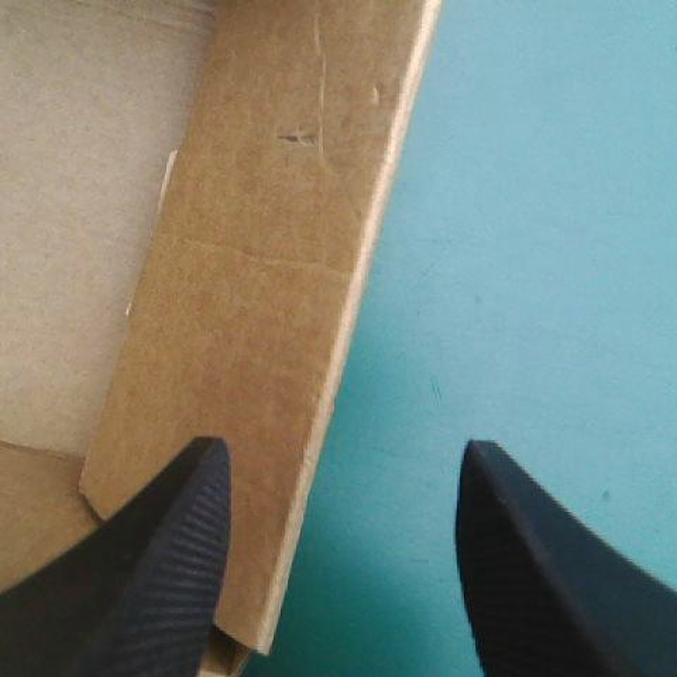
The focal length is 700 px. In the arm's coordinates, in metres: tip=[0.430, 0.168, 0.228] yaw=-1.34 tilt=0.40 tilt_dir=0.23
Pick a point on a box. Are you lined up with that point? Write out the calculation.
Box: at (76, 332)
Where the gripper would land: (338, 406)
Offset right in the picture ≈ -0.097 m
Offset up in the picture ≈ 0.027 m
Picture right, in the arm's axes = (cos(yaw), sin(yaw)) = (cos(-1.34), sin(-1.34)) = (0.229, -0.973)
Picture up, in the arm's axes = (-sin(yaw), cos(yaw)) = (0.973, 0.229)
Move = offset right × picture right + offset up × picture up = -0.097 × (0.229, -0.973) + 0.027 × (0.973, 0.229) = (0.004, 0.101) m
Goal = tip + move = (0.430, 0.168) + (0.004, 0.101) = (0.434, 0.269) m
Length of the move = √(0.004² + 0.101²) = 0.101 m
Lined up (within 0.02 m)? 0.101 ≥ 0.02, so no
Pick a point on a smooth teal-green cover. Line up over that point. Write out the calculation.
Smooth teal-green cover: at (578, 302)
Where the gripper would land: (338, 406)
Offset right in the picture ≈ 0.090 m
Offset up in the picture ≈ 0.042 m
Picture right, in the arm's axes = (cos(yaw), sin(yaw)) = (cos(-1.34), sin(-1.34)) = (0.229, -0.973)
Picture up, in the arm's axes = (-sin(yaw), cos(yaw)) = (0.973, 0.229)
Move = offset right × picture right + offset up × picture up = 0.090 × (0.229, -0.973) + 0.042 × (0.973, 0.229) = (0.061, -0.078) m
Goal = tip + move = (0.430, 0.168) + (0.061, -0.078) = (0.491, 0.090) m
Length of the move = √(0.061² + (-0.078)²) = 0.099 m
Lined up already (within 0.02 m)? 0.099 ≥ 0.02, so no
